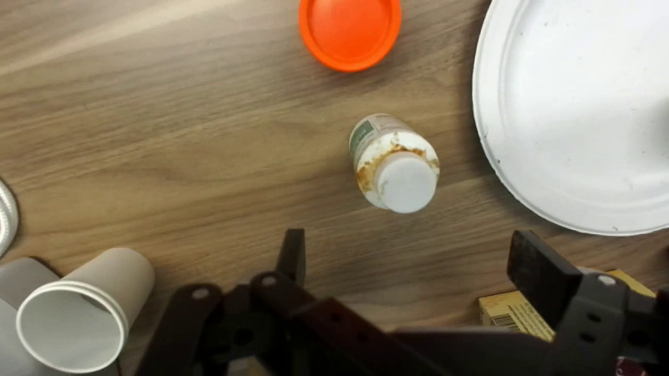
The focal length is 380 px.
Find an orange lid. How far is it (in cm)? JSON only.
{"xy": [349, 27], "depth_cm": 19.2}
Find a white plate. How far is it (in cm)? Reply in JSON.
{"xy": [570, 89], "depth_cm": 25.3}
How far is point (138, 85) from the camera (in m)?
0.249
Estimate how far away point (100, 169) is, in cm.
26.5
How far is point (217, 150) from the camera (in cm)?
26.3
